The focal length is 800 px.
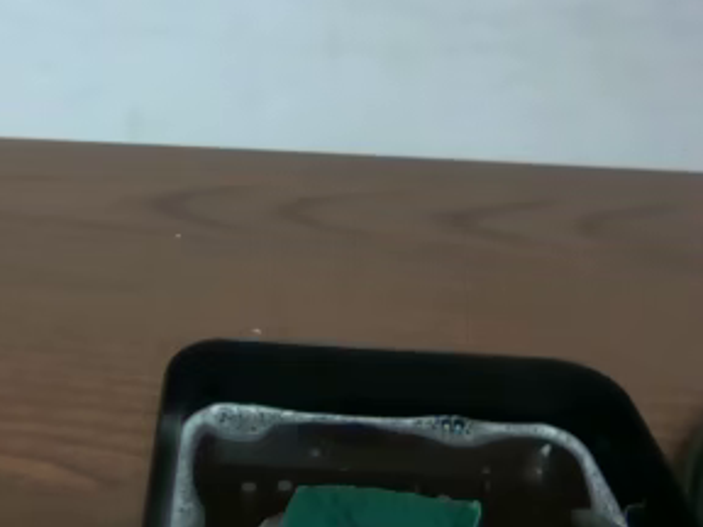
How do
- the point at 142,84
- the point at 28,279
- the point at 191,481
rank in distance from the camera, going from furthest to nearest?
the point at 142,84, the point at 28,279, the point at 191,481

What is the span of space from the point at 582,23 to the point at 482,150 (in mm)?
112

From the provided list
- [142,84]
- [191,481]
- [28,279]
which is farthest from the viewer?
[142,84]

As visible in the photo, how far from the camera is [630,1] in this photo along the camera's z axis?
0.593 metres

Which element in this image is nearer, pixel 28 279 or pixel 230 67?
pixel 28 279

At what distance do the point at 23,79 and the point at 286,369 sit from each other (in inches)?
13.70

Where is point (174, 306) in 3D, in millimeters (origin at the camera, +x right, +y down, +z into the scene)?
(-96, 23, 420)

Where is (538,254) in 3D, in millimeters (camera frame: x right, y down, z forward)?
(114, -5, 524)

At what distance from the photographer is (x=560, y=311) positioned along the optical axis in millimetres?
469

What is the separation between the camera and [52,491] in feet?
0.977

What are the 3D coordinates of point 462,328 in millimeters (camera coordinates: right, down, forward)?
(57, 35, 440)

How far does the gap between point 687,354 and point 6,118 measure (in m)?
0.475

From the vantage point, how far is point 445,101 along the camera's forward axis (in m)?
0.608

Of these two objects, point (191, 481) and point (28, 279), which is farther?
point (28, 279)

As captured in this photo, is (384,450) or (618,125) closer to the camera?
(384,450)

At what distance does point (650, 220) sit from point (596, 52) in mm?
128

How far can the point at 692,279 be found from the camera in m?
0.522

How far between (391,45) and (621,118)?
19.0cm

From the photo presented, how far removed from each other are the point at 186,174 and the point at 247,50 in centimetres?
9.9

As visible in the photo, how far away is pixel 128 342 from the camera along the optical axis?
0.386 metres

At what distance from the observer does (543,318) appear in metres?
0.459

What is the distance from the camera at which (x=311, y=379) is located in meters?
0.344

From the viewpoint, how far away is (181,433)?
1.063 feet
